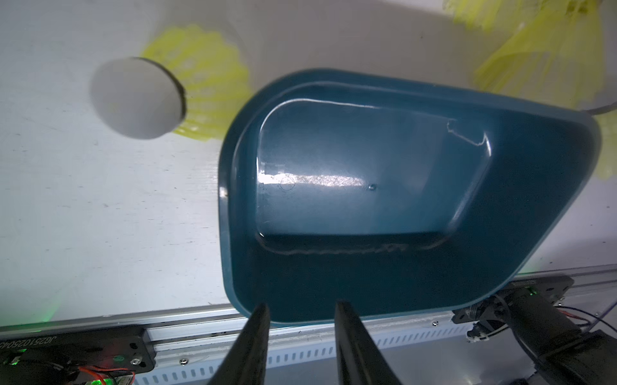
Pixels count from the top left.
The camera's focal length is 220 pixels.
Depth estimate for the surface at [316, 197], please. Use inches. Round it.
7 inches
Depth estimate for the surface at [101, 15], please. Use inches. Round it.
5 inches
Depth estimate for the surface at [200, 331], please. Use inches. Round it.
10 inches
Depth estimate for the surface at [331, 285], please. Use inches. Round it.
7 inches
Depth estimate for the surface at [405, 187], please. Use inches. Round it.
8 inches
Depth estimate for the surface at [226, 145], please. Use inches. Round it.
4 inches
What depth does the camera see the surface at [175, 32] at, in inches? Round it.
5 inches
